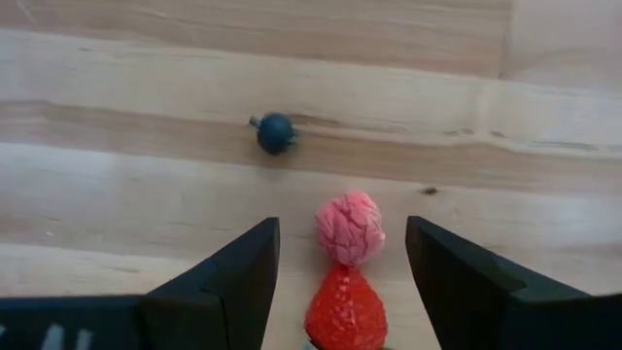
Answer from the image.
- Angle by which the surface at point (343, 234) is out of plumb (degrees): 71
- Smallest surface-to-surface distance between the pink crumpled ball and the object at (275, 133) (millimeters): 26
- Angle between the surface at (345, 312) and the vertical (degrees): 53
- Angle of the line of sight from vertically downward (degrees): 8
